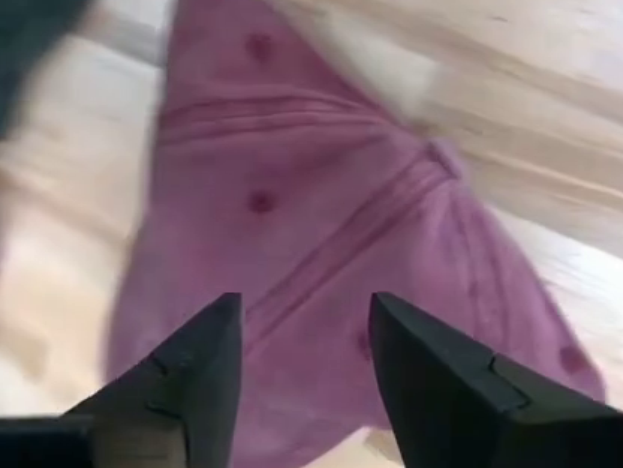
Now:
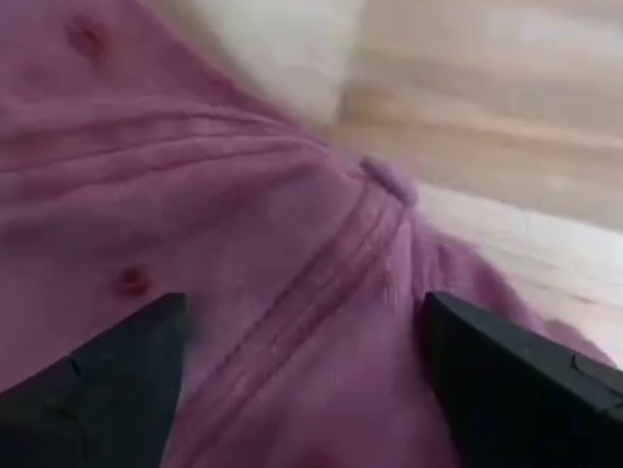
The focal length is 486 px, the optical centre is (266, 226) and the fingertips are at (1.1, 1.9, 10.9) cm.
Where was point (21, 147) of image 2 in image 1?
[209, 108]
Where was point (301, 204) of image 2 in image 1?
[373, 159]
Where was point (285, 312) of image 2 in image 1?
[352, 229]
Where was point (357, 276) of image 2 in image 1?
[404, 209]
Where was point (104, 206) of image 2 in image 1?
[250, 144]
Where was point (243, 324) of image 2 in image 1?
[322, 234]
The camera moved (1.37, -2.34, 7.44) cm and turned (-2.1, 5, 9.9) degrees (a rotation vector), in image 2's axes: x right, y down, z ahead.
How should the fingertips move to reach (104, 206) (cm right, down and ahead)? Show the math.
Match in image 1: (250, 144)
Lens distortion: small
Corrected for the turn = (250, 144) rotated by (2.1, -5, -9.9) degrees = (192, 133)
Parallax in x = 192 - 104 = 88 px
Pixels from centre = 192 - 266 = -74 px
Depth = (focal length × move right - pixels from centre × move ahead) / parallax = (486 × 1.37 - (-74) × 7.44) / 88 = (665.82 - (-550.56)) / 88 = 1216.38 / 88 = 13.8 cm
Right of the camera = (x - centre x) × depth / focal length = (104 - 266) × 13.8 / 486 = -4.6 cm
Down from the camera = (y - centre y) × depth / focal length = (206 - 226) × 13.8 / 486 = -0.6 cm
Offset = (right, down, depth) - fingertips = (-4.6, -0.6, 13.8) - (1.1, 1.9, 10.9) = (-5.7, -2.5, 2.9) cm
Is that point where the fingertips would close? no
